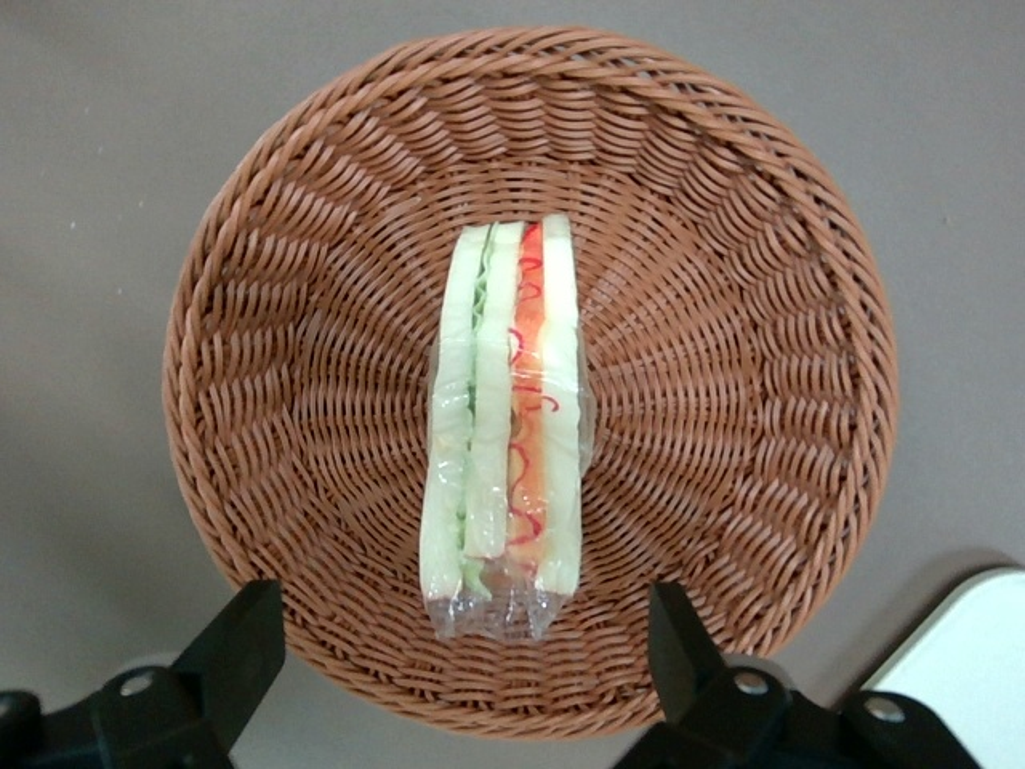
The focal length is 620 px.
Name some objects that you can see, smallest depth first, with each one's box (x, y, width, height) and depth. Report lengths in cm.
- wrapped sandwich: [420, 215, 169, 423]; 18.3 cm
- brown wicker basket: [165, 29, 732, 708]; 27.5 cm
- white plastic object: [865, 569, 160, 200]; 31.7 cm

